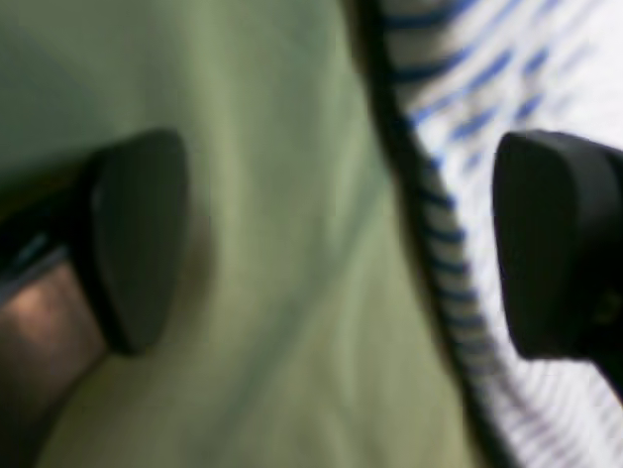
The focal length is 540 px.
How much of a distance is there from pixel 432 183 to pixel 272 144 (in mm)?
80

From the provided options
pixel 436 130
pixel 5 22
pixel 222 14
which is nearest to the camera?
pixel 5 22

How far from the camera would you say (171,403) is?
5.71 inches

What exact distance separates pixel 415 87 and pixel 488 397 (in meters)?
0.185

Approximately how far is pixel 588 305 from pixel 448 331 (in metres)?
0.183

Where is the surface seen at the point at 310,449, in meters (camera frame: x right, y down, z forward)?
(0.000, 0.076, 0.196)

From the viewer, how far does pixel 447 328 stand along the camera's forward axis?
25.5 cm

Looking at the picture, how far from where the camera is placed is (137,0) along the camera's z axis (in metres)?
0.111

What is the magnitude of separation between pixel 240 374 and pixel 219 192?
5.5 centimetres

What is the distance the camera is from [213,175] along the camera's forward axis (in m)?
0.137

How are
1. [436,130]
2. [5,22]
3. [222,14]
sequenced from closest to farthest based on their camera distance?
[5,22] → [222,14] → [436,130]

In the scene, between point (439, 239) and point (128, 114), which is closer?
point (128, 114)

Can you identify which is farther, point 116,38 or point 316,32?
point 316,32

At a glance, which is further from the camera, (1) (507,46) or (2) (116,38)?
(1) (507,46)

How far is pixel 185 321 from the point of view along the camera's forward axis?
0.466 ft

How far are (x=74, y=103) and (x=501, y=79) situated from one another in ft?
0.523

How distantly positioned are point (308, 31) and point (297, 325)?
0.294ft

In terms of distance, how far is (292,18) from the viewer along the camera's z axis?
142mm

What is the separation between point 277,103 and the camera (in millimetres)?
146

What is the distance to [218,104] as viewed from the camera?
13.2cm

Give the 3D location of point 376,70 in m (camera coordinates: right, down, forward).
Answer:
(0.022, -0.054, 0.172)

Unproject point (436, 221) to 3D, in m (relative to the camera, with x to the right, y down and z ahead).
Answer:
(0.051, -0.005, 0.214)

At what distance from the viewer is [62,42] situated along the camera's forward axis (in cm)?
10.3
